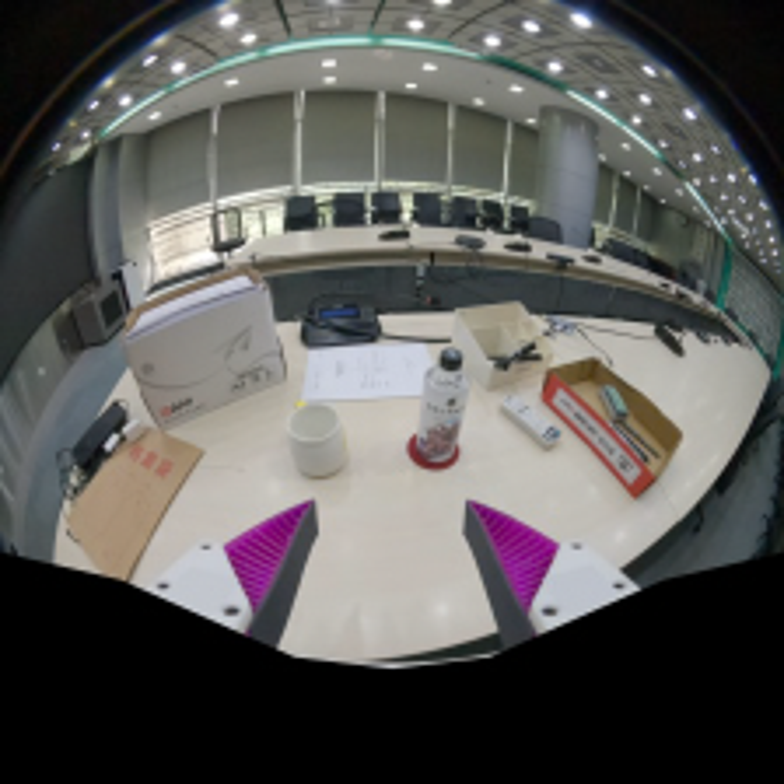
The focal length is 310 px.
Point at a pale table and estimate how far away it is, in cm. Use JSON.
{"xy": [386, 561], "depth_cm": 35.9}
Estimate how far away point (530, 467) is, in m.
0.488
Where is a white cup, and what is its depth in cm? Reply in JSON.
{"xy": [320, 442], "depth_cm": 41.4}
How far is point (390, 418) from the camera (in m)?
0.574
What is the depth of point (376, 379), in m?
0.663
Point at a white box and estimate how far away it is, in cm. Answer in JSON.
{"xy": [204, 355], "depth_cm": 48.9}
